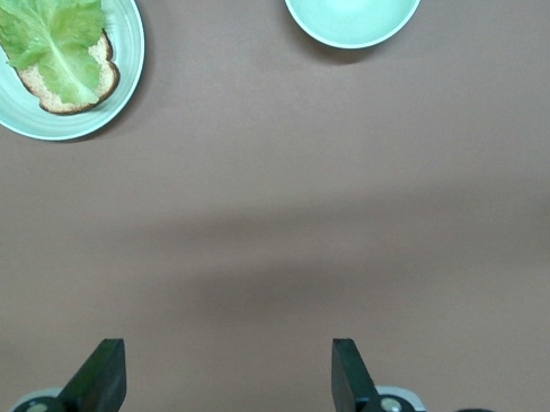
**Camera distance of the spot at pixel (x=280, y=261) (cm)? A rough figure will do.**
The camera is 50 cm from the spot at pixel (x=280, y=261).

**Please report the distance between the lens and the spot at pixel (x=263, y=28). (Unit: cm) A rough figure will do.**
The spot at pixel (x=263, y=28) sits about 46 cm away.

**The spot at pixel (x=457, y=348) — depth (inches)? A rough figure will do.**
Looks like 21 in.

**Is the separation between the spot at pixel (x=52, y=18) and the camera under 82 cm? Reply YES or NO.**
YES.

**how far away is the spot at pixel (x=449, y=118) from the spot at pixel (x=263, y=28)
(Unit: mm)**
approx 225 mm

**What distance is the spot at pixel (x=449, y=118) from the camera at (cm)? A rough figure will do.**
Roughly 48 cm from the viewpoint.

